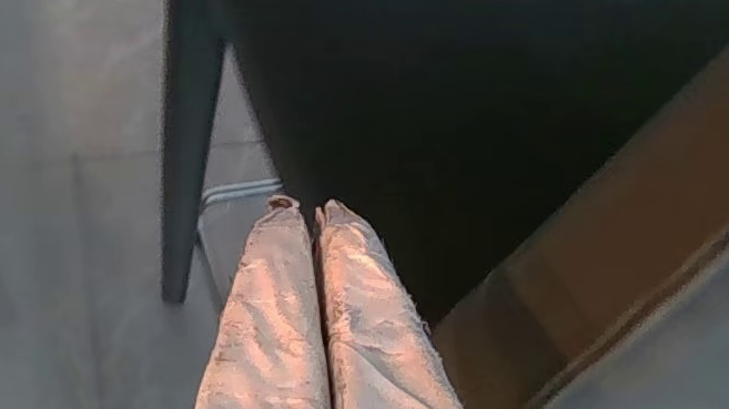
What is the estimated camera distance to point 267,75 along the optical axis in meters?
0.34

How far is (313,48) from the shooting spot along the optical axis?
1.153 feet

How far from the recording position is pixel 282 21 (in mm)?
357

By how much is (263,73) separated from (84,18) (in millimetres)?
927

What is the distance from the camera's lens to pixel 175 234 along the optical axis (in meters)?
0.73

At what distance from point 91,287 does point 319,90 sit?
63.4 cm

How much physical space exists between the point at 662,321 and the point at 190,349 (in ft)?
2.52

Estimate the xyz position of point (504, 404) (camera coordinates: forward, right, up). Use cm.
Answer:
(16.9, 3.1, -4.6)

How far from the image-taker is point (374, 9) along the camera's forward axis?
0.38 meters

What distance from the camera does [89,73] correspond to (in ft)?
3.50

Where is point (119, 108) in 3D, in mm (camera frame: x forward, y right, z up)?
(1041, -366, 145)

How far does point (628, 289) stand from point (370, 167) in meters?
0.18

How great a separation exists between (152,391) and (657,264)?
0.76 metres

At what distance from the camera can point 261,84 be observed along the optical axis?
1.102 feet

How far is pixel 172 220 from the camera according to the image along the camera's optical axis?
0.72 m

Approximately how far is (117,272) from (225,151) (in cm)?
25.9

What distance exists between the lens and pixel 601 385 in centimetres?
15.9

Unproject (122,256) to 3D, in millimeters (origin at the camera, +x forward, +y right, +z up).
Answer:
(894, -314, -66)
